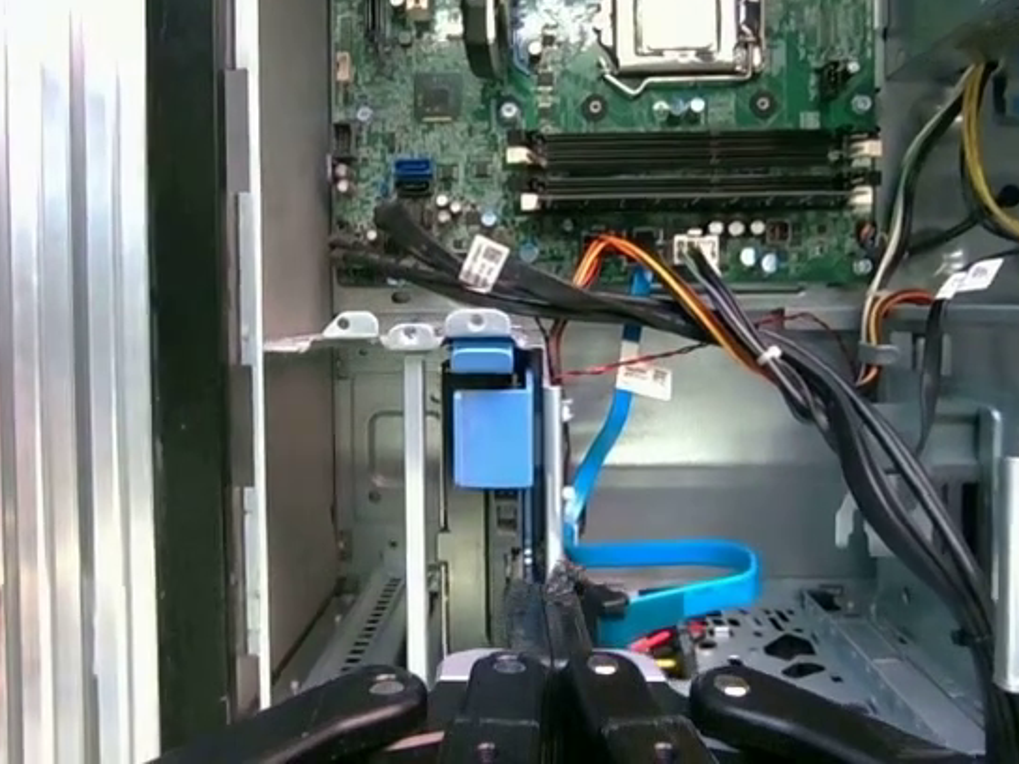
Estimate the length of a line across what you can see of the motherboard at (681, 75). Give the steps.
Actual span ≈ 24.3 cm
Edges: (332, 75), (875, 75)
Span in pixels = 875 - 332 = 543 px
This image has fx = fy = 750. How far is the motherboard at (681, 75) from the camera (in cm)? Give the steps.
Depth = focal length · actual span / span in pixels = 750 · 24.3 / 543 = 33.6 cm
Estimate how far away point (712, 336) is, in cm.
28.4
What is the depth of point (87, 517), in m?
0.369
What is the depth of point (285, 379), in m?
0.288
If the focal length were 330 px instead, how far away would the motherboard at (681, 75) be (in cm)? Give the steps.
Depth = focal length · actual span / span in pixels = 330 · 24.3 / 543 = 14.8 cm
